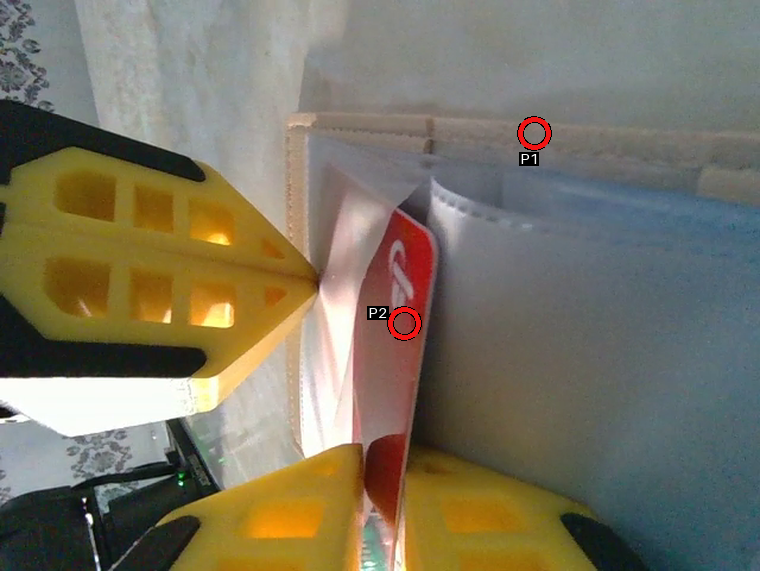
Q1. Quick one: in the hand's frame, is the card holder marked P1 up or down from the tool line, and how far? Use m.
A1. 0.064 metres up

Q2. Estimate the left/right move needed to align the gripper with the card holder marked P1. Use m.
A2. 0.021 metres to the right

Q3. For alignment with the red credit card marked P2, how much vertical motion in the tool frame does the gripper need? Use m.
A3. 0.036 metres up

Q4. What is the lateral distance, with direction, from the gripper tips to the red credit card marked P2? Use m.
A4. 0.003 metres to the right

